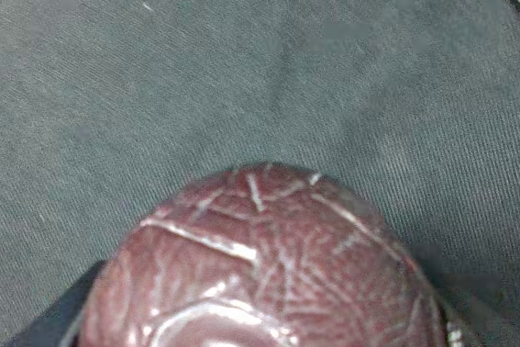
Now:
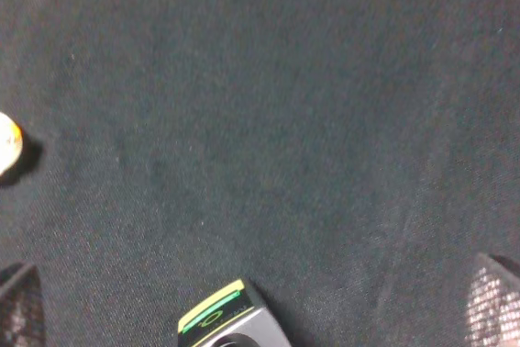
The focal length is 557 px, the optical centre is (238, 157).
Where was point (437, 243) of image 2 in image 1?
out of view
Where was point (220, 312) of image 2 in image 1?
out of view
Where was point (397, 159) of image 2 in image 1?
out of view
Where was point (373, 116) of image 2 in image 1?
out of view
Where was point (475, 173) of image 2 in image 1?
out of view
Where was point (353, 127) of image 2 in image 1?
out of view
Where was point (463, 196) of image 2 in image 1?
out of view
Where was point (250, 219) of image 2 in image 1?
out of view
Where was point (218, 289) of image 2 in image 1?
out of view
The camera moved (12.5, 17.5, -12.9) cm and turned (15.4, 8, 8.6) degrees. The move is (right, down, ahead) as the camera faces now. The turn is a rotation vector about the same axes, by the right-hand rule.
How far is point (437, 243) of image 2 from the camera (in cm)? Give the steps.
Same point in image 1: out of view, so can't triangulate
Estimated depth ≈ 42.2 cm
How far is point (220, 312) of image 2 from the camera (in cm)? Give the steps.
Same point in image 1: out of view, so can't triangulate
Estimated depth ≈ 33.9 cm
